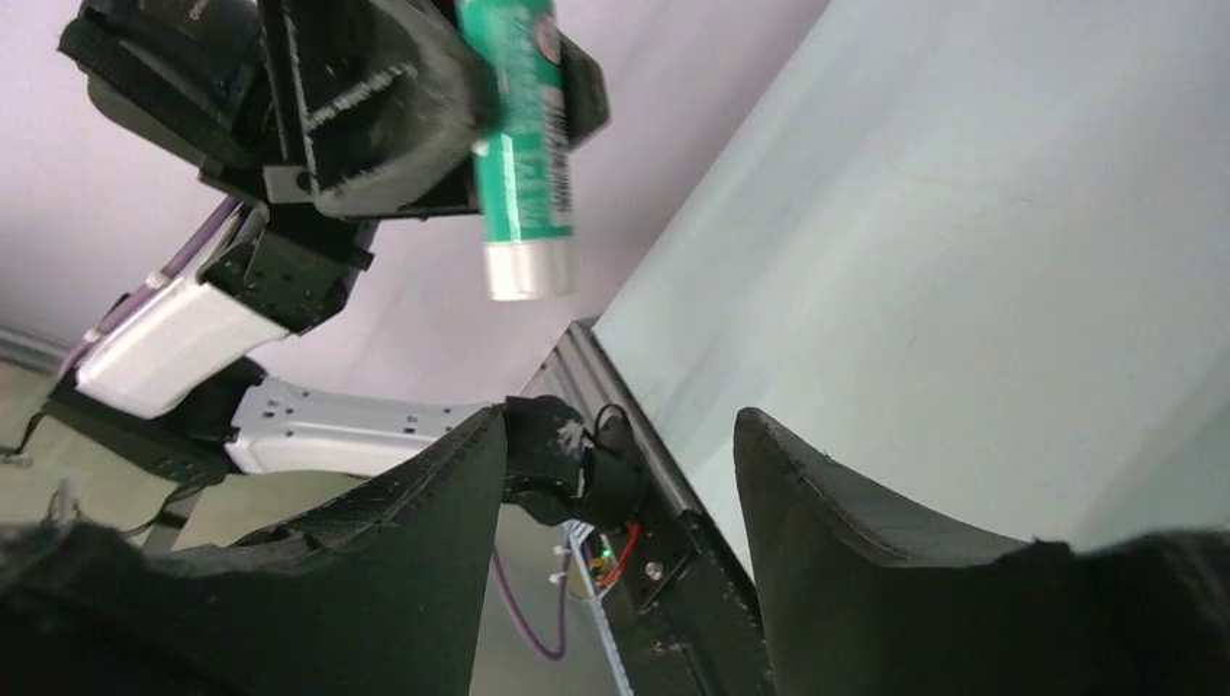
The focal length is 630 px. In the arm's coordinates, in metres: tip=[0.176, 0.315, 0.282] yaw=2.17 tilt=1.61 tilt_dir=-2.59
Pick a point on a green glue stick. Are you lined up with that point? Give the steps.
Green glue stick: pixel (509, 32)
Spot straight below the gripper: (1089, 651)
Gap right in the image ~ 0.044 m (measured in the arm's xy plane; from this camera angle, the point appears left of the landing spot)
Gap up in the image ~ 0.039 m
Image right, in the arm's axes = (cos(yaw), sin(yaw)) = (cos(2.17), sin(2.17)) = (-0.564, 0.826)
Image up, in the arm's axes = (-sin(yaw), cos(yaw)) = (-0.826, -0.564)
Move = gap right * image right + gap up * image up = 0.044 * (-0.564, 0.826) + 0.039 * (-0.826, -0.564) = (-0.057, 0.014) m
New position = tip + move = (0.176, 0.315) + (-0.057, 0.014) = (0.119, 0.329) m
Length of the move = sqrt((-0.057)**2 + 0.014**2) = 0.059 m
Lined up (within 0.02 m)? 0.059 >= 0.02, so no
